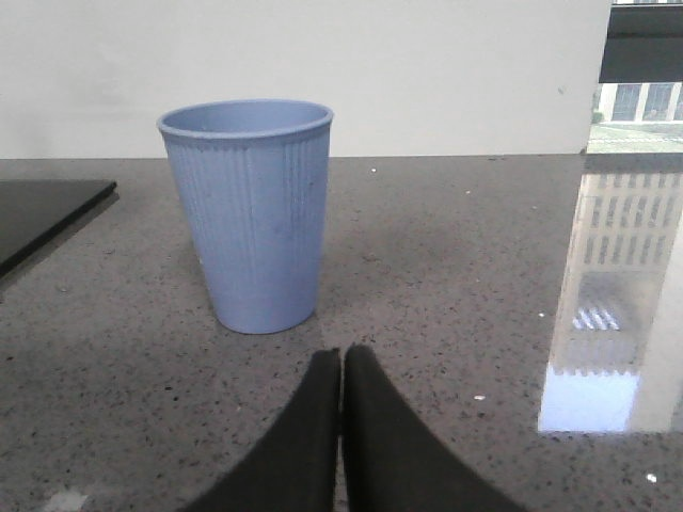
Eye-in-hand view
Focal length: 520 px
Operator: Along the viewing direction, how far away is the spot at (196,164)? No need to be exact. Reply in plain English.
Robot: The depth is 225 millimetres.
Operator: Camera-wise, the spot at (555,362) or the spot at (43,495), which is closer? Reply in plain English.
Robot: Closer: the spot at (43,495)
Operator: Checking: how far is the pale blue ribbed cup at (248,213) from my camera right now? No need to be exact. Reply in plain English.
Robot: I'd say 234 millimetres.
